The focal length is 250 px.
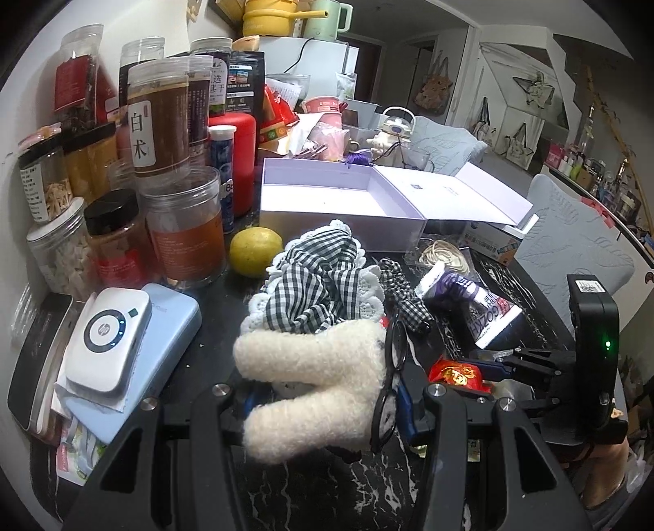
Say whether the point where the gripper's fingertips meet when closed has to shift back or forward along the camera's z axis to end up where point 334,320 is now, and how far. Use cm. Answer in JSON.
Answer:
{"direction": "back", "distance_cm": 2.4}

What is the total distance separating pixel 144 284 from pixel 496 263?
0.542 meters

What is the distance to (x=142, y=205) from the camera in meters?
0.179

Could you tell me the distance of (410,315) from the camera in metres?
0.244

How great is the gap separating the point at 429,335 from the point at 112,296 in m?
0.311

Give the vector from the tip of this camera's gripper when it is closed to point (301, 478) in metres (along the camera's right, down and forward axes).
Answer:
(-0.017, 0.107, 0.002)

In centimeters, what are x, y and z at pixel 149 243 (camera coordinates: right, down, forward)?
(-17.4, -3.2, 20.3)

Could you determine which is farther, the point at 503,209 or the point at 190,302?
the point at 503,209

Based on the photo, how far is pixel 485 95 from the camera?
56.19 inches

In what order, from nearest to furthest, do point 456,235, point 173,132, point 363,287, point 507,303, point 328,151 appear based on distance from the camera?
1. point 363,287
2. point 173,132
3. point 507,303
4. point 456,235
5. point 328,151

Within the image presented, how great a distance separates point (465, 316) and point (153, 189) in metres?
0.336

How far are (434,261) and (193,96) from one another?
0.359 m

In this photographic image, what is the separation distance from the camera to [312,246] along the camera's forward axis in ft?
0.464

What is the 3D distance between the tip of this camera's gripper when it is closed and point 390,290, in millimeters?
152

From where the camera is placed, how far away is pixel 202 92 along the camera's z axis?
0.185 metres

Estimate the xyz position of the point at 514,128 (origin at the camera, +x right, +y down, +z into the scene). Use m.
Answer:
(1.890, -1.473, 1.636)

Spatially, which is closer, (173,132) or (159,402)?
(159,402)

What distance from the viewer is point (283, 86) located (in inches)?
19.82

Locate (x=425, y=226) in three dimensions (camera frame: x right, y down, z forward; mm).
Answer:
(146, -72, 344)

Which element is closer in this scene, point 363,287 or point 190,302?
point 363,287

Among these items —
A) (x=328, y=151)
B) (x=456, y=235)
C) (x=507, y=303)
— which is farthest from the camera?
(x=328, y=151)

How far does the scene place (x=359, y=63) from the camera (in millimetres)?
2744

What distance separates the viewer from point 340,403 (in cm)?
7.0

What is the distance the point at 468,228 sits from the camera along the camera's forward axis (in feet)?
1.299

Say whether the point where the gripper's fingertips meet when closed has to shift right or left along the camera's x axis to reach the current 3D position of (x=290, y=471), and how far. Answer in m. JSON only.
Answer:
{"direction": "left", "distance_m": 0.025}

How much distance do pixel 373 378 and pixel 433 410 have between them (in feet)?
0.077

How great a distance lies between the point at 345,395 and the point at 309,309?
40 mm
